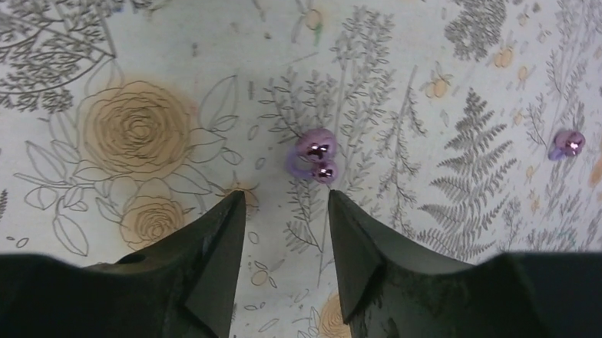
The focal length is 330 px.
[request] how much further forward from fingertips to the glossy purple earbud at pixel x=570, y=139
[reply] About 10 centimeters along the axis.
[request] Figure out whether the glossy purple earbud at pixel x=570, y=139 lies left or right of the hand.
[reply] Pretty sure it's right.
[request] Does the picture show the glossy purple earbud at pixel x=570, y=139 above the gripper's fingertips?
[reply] Yes.
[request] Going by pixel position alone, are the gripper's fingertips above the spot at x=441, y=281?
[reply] Yes.
